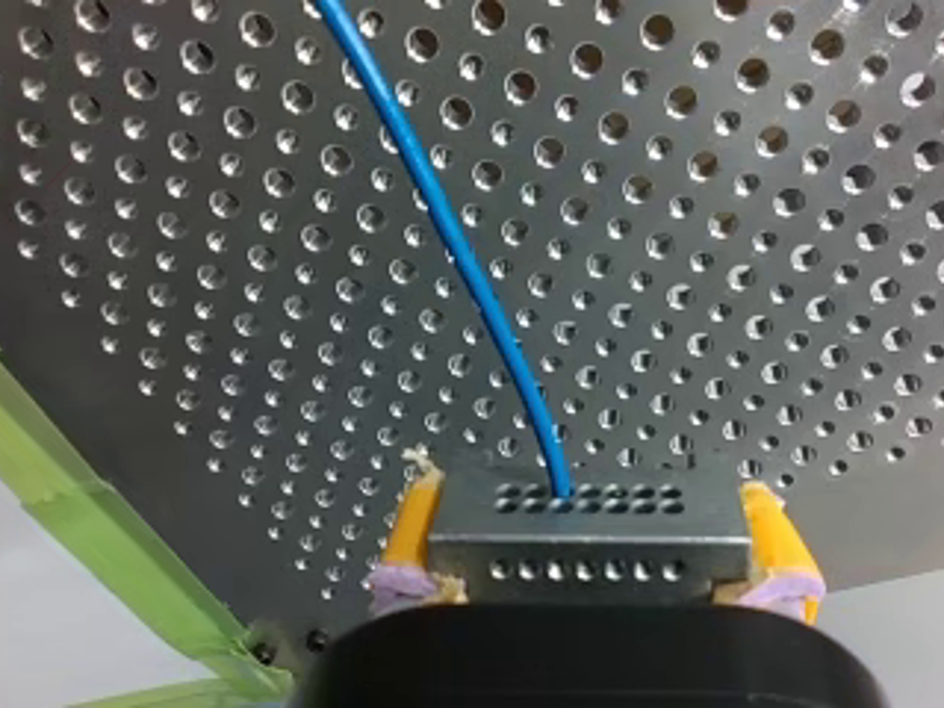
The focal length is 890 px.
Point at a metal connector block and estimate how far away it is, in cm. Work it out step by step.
Pixel: (638, 541)
Opposite edges: (432, 533), (747, 540)
Span in the image = sqrt((747 - 432)^2 + (540 - 533)^2) = 315 px
Actual span: about 3.9 cm
Depth = focal length * actual span / span in the image = 890 * 3.9 / 315 = 11.0 cm
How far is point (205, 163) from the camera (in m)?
0.266
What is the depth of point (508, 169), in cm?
26.2
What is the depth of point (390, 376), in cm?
31.1
